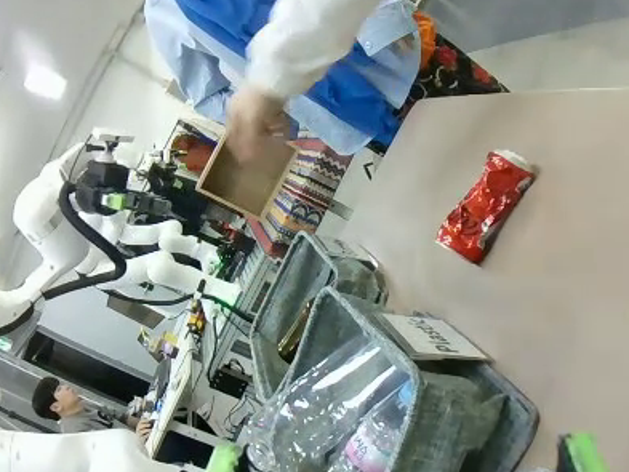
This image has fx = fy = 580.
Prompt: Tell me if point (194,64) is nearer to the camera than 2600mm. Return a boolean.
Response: true

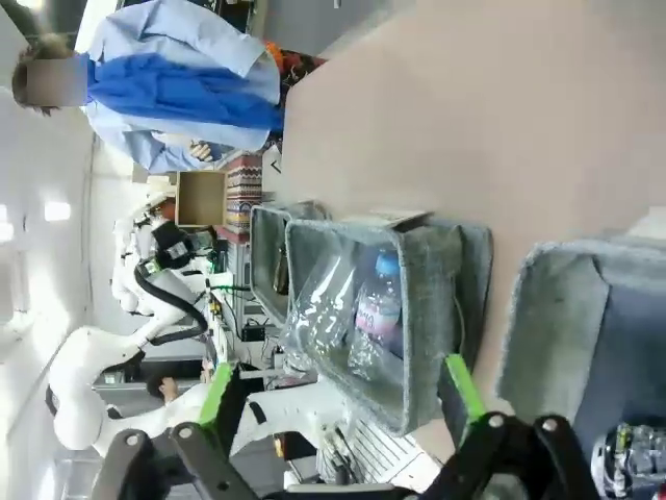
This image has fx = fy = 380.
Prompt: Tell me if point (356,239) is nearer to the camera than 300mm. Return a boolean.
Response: false

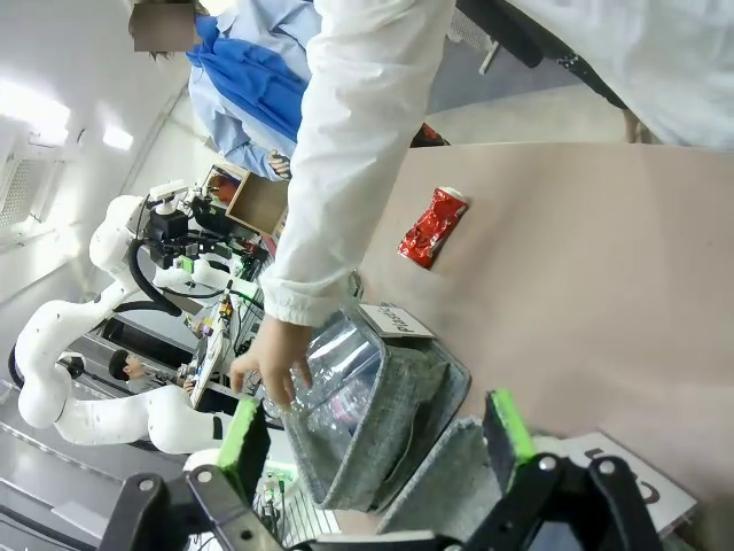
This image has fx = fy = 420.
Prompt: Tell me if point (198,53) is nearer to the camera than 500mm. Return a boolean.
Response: false

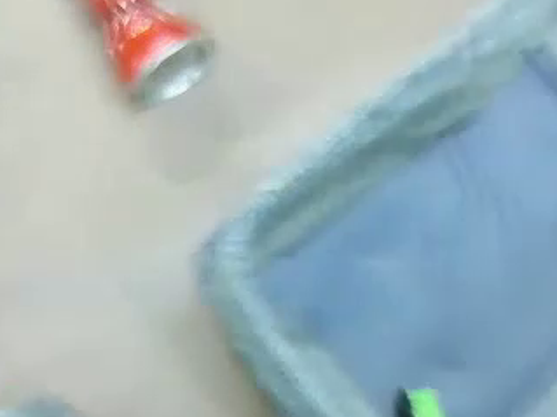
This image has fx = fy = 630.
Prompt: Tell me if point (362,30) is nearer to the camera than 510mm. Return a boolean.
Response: true

